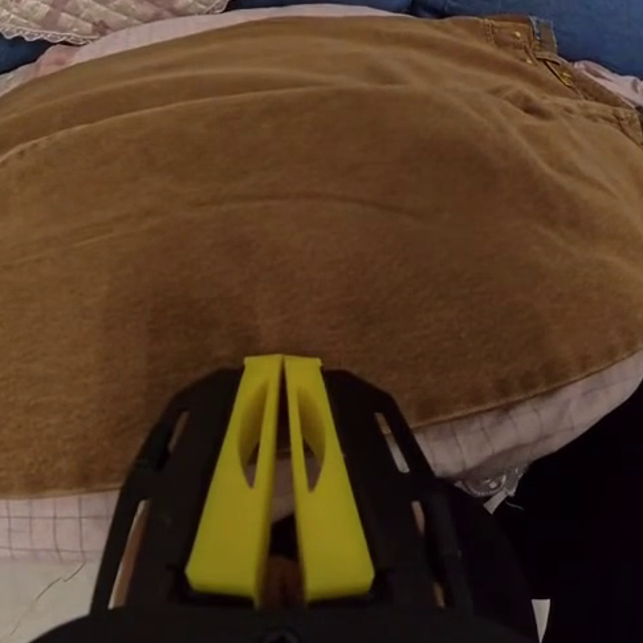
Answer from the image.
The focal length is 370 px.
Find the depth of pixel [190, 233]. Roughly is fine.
Approximately 6 inches
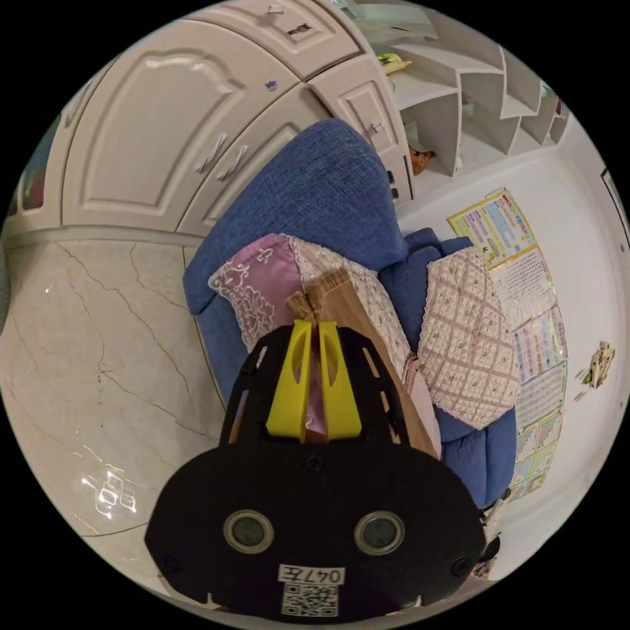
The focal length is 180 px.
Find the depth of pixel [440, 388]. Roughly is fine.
Approximately 47 inches
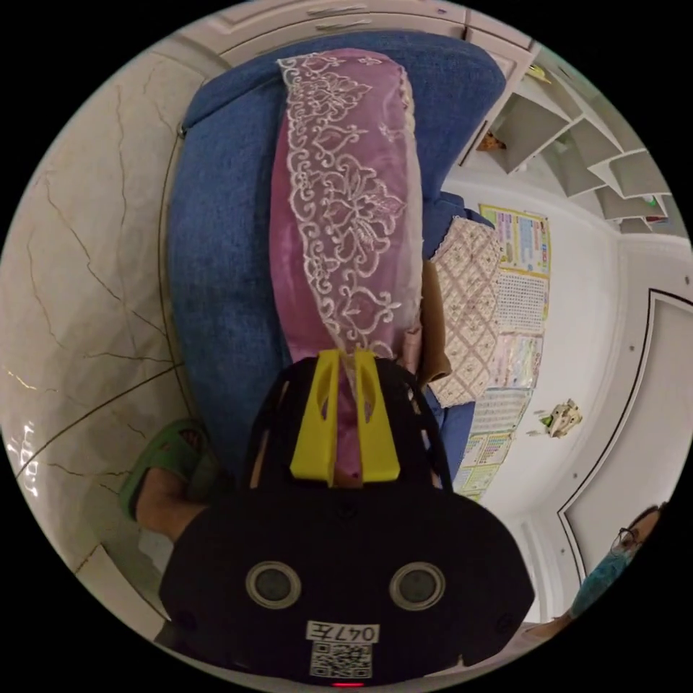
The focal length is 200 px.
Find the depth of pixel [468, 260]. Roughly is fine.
Approximately 48 inches
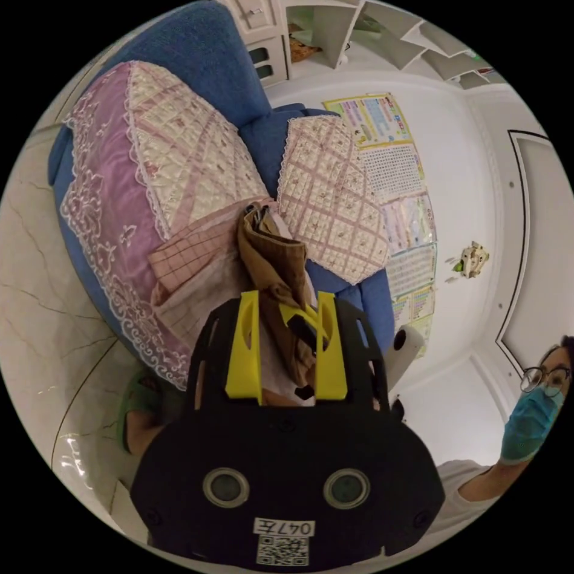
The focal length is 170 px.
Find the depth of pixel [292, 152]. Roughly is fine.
Approximately 40 inches
